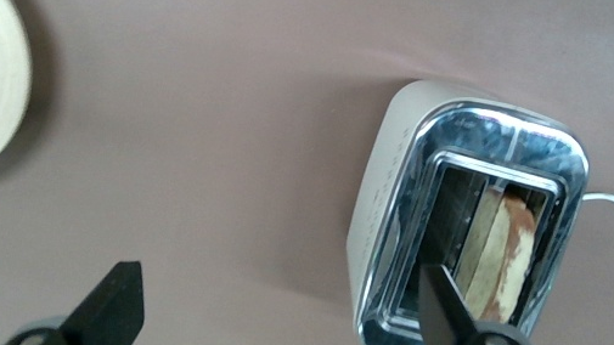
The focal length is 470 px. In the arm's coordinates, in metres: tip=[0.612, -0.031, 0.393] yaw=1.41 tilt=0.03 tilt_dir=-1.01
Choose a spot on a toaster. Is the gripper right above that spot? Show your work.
Toaster: pixel (411, 176)
Where the gripper would land: (310, 110)
Offset right in the picture ≈ 0.085 m
Offset up in the picture ≈ -0.030 m
Picture right, in the arm's axes = (cos(yaw), sin(yaw)) = (cos(1.41), sin(1.41)) = (0.160, 0.987)
Picture up, in the arm's axes = (-sin(yaw), cos(yaw)) = (-0.987, 0.160)
Move = offset right · picture right + offset up · picture up = 0.085 · (0.160, 0.987) + (-0.030) · (-0.987, 0.160) = (0.043, 0.079) m
Goal = tip + move = (0.612, -0.031) + (0.043, 0.079) = (0.655, 0.048) m
Distance to move = √(0.043² + 0.079²) = 0.090 m
Lined up (within 0.02 m)? 0.090 ≥ 0.02, so no
